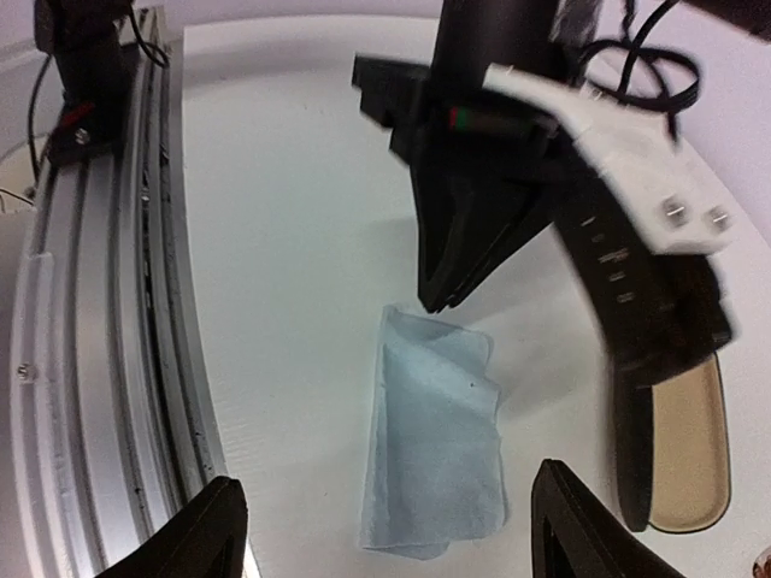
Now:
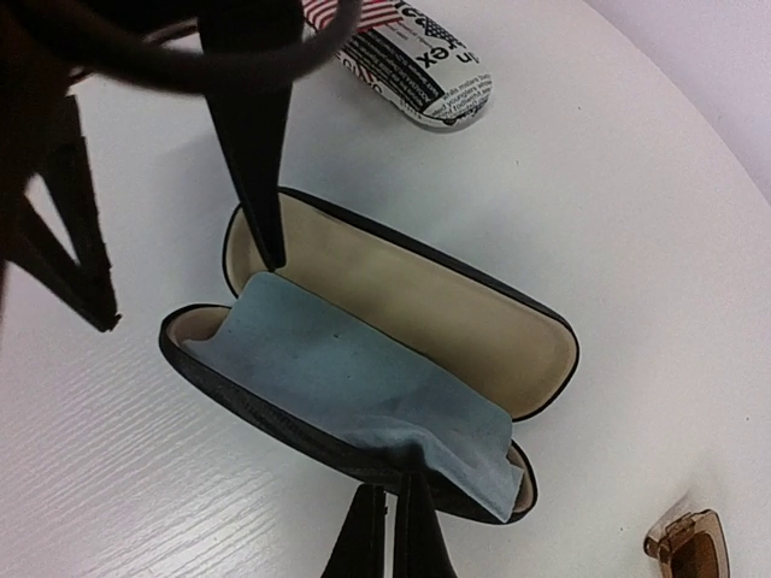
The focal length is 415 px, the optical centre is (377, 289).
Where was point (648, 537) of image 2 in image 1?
[756, 564]
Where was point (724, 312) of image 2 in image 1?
out of view
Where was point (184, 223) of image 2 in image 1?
[523, 287]
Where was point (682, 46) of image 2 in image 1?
out of view
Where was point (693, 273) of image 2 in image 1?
out of view
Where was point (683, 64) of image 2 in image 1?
out of view
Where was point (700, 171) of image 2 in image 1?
out of view
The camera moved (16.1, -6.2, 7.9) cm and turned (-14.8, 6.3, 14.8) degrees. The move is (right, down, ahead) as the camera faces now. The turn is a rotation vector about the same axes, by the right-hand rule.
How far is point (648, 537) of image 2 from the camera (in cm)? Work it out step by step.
Same point in image 1: (756, 564)
Lens distortion: too large to triangulate
Depth by eye ≈ 17.4 cm
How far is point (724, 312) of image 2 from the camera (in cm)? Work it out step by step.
Same point in image 1: out of view, so can't triangulate
Depth by eye ≈ 23.9 cm
